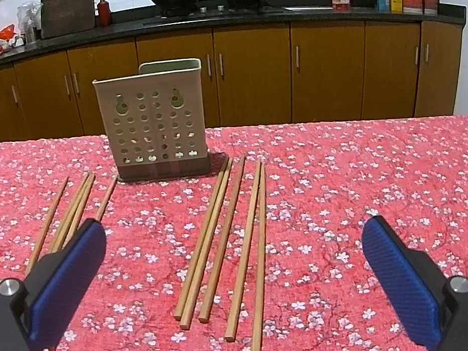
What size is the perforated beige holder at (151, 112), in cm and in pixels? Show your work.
Real size: about 15.6 cm
Edges: (145, 63), (158, 178)
Size in the image = sqrt((158 - 145)^2 + (178 - 63)^2) = 116 px
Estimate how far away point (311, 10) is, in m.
1.558
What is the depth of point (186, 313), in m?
0.210
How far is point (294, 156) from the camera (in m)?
0.443
